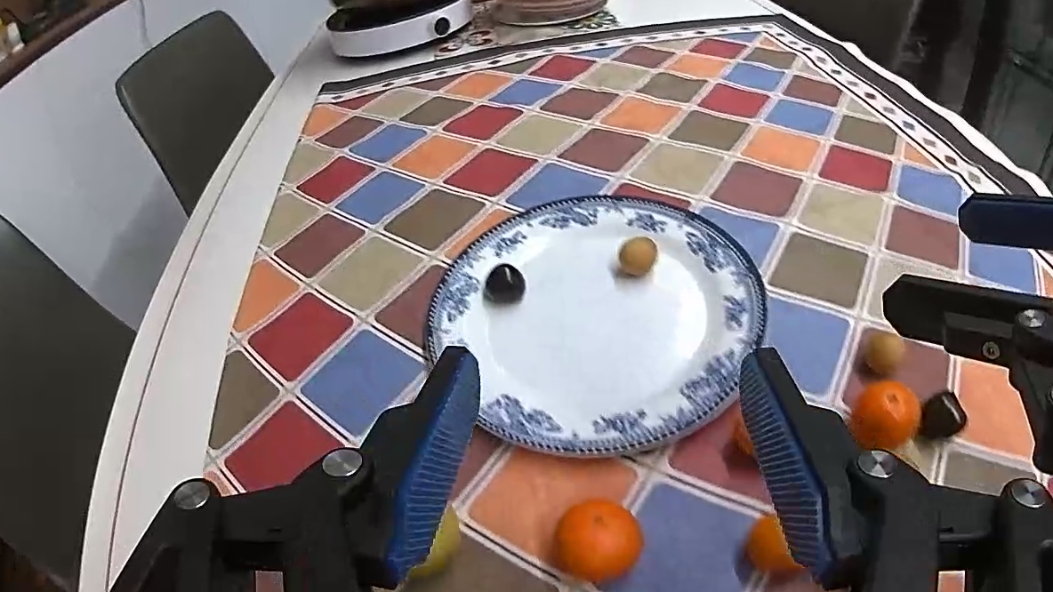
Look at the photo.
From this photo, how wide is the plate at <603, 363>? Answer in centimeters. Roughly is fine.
Something like 21 centimeters.
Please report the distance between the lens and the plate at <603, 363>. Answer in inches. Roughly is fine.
Close to 12 inches.
